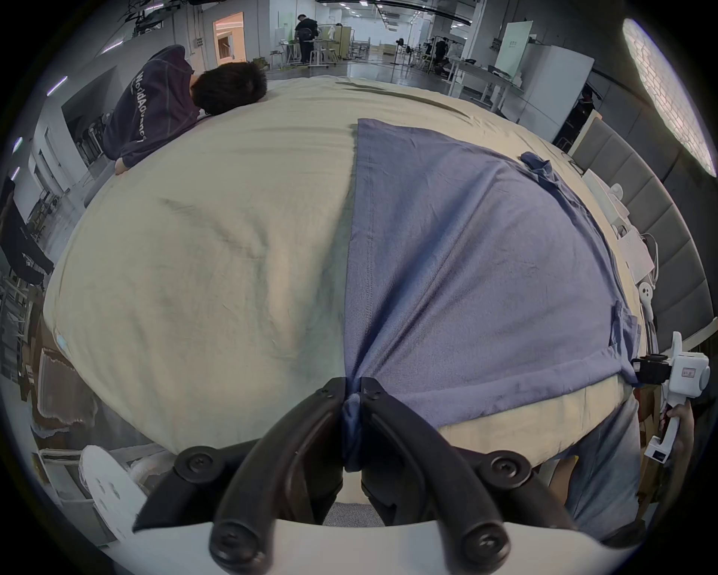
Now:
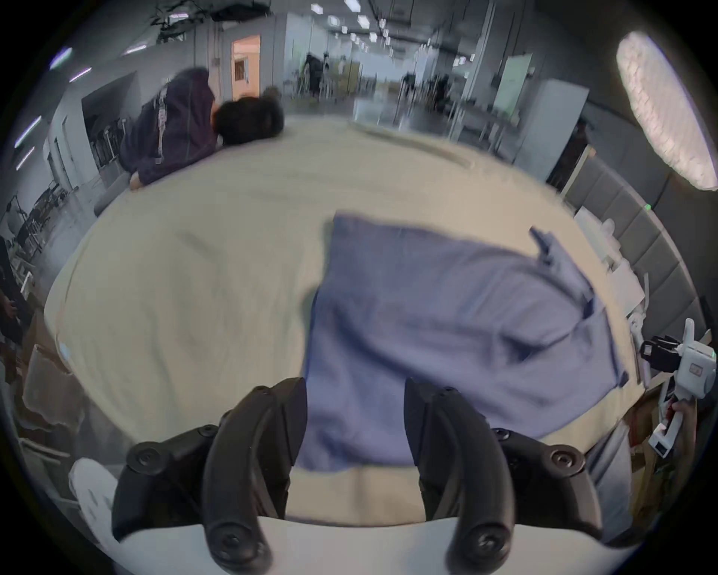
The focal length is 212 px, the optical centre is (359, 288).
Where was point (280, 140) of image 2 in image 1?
[264, 101]
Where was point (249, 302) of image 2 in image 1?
[222, 255]
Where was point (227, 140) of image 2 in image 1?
[209, 112]
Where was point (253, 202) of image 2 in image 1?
[232, 159]
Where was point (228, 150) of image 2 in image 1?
[211, 119]
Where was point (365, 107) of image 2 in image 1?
[359, 70]
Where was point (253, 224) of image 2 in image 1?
[231, 179]
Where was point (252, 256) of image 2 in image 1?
[228, 209]
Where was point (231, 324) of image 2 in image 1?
[203, 280]
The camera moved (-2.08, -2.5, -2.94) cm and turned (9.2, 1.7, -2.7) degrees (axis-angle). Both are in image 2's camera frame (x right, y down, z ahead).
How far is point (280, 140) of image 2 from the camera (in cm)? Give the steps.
In image 1: (264, 101)
Lens distortion: too large to triangulate
Estimated depth ≈ 51.6 cm
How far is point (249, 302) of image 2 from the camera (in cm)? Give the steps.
In image 1: (222, 255)
Lens distortion: too large to triangulate
Estimated depth ≈ 20.9 cm
